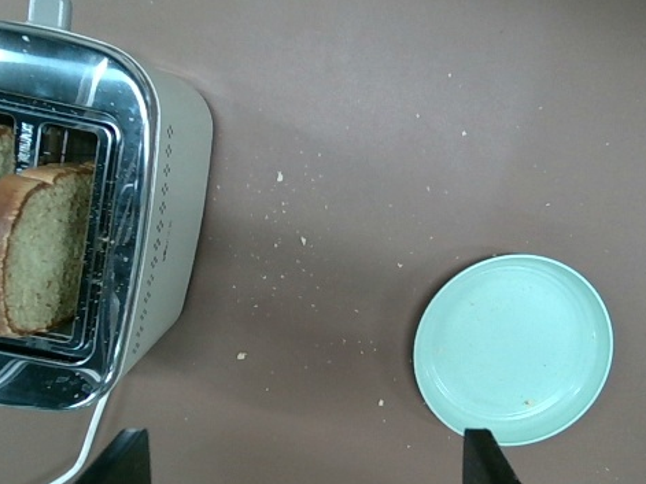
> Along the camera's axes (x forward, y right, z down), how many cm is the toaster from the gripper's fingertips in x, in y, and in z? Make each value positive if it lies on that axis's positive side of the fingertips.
(15.7, -14.9, -14.5)
